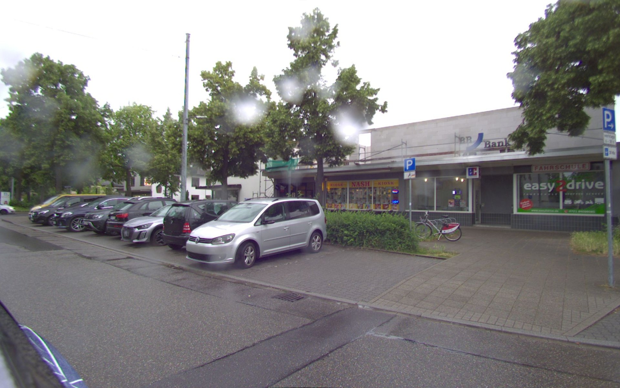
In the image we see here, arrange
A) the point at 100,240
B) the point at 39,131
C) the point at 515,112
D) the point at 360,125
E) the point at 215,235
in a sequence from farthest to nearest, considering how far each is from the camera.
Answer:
the point at 39,131, the point at 515,112, the point at 360,125, the point at 100,240, the point at 215,235

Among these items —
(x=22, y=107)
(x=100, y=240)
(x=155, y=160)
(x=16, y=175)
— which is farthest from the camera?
(x=16, y=175)

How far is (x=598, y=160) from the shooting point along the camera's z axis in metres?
14.9

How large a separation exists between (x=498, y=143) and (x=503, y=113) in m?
1.55

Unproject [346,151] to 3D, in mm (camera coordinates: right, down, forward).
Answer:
(2077, -2002, 16004)

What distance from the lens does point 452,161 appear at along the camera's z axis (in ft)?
58.0

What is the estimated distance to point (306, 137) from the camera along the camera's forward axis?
17834 millimetres

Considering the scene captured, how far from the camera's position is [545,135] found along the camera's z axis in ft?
41.2

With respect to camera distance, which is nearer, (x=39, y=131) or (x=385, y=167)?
(x=385, y=167)

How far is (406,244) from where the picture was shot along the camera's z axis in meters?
9.89

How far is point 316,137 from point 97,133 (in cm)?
2238

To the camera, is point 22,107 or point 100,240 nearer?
point 100,240

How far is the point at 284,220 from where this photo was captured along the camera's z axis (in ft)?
30.0

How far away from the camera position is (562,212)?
1586 centimetres

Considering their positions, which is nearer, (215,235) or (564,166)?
(215,235)

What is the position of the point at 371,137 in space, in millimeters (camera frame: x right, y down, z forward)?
(4551, -3686, 22242)

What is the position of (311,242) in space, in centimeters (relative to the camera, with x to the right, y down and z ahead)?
(18, 141, 931)

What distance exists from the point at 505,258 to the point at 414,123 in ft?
43.5

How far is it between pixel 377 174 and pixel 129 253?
53.5ft

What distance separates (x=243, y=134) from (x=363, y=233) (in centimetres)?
1280

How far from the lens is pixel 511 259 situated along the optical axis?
8437 mm

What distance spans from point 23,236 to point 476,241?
19471 mm

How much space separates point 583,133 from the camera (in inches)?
490
